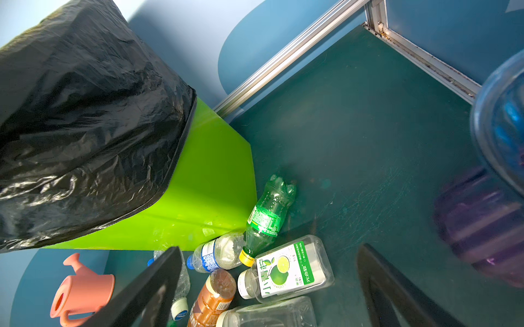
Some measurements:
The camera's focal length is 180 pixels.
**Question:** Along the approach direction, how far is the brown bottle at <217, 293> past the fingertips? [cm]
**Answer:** Roughly 11.8 cm

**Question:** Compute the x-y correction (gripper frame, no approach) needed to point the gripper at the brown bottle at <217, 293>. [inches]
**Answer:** Left: 3.0 in, down: 10.1 in

